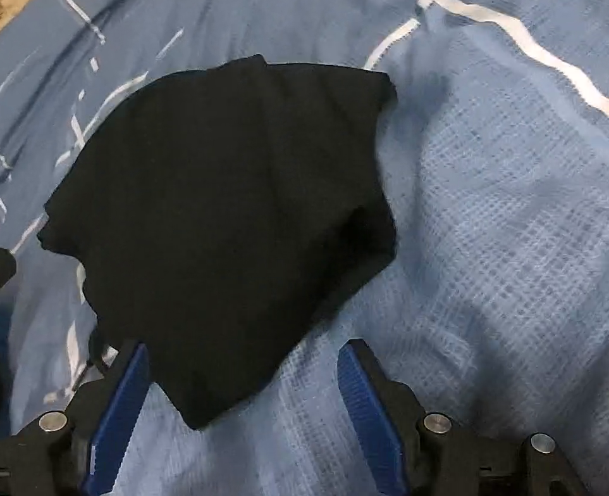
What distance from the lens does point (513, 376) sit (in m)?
0.084

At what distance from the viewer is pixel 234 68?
18.0 cm

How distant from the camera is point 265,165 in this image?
0.477ft

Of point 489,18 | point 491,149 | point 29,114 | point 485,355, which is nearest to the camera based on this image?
point 485,355

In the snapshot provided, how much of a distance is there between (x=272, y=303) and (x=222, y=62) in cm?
22.1

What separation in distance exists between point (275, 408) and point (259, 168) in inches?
3.46

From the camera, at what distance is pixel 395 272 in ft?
0.393

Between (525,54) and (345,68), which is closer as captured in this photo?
(525,54)

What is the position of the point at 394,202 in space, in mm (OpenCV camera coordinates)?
(32, -16, 134)

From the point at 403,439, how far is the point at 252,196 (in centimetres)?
9.9

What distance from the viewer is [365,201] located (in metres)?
0.121

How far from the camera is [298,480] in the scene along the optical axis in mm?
107

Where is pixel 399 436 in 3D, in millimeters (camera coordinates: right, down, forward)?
(21, 39, 73)

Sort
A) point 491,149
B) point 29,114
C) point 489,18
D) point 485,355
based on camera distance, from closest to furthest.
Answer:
1. point 485,355
2. point 491,149
3. point 489,18
4. point 29,114

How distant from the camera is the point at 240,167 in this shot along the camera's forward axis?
149 mm

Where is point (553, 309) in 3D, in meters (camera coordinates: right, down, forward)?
(0.064, 0.015, 0.084)

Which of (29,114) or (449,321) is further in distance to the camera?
(29,114)

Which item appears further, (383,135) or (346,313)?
(383,135)

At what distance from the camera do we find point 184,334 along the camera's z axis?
0.447ft

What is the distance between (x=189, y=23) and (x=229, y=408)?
350 millimetres

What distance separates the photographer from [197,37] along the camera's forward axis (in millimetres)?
308

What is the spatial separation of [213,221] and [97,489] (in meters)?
0.103

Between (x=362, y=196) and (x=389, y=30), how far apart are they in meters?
0.109
